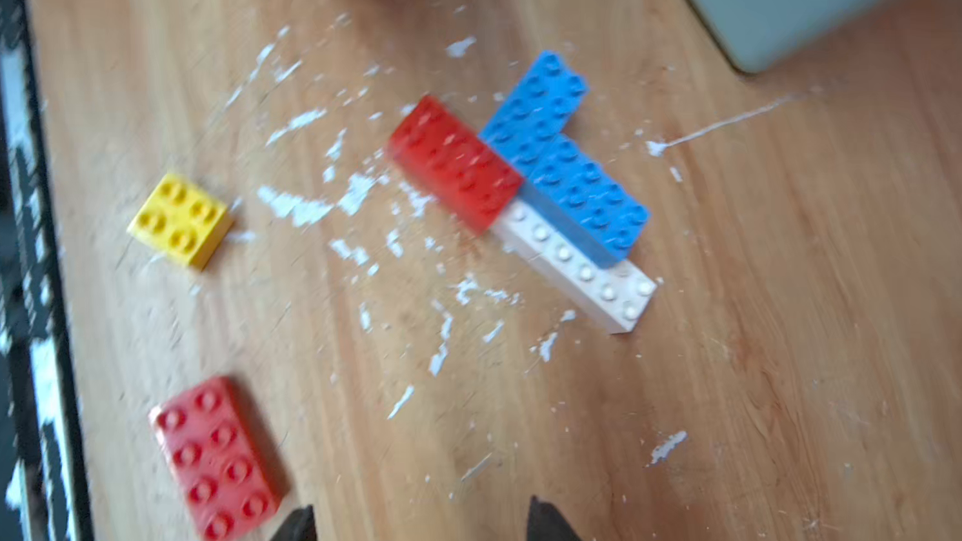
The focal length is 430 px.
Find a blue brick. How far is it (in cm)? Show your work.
Location: (571, 191)
Endpoints: (534, 158), (631, 247)
Apparent size = √((631 − 534)² + (247 − 158)²) = 132 px
Actual size ≈ 6.8 cm
Distance = focal length × actual size ÷ apparent size = 430 × 6.8 ÷ 132 = 22.2 cm
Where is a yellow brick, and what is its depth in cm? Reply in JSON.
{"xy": [184, 220], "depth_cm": 20.5}
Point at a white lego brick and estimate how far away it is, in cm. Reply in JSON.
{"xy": [610, 293], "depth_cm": 24.4}
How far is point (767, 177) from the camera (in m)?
0.306
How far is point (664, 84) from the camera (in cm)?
30.1
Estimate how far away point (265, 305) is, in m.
0.226
